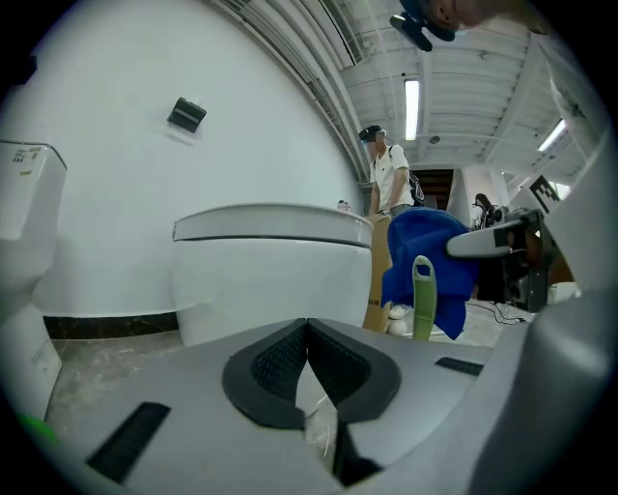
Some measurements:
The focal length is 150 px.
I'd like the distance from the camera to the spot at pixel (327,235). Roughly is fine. About 0.18 meters
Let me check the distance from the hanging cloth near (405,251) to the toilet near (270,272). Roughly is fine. About 0.17 meters
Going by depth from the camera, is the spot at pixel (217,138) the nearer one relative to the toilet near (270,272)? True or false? False
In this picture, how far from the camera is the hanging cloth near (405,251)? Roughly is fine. About 0.16 meters
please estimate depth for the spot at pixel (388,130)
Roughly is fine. About 2.08 meters
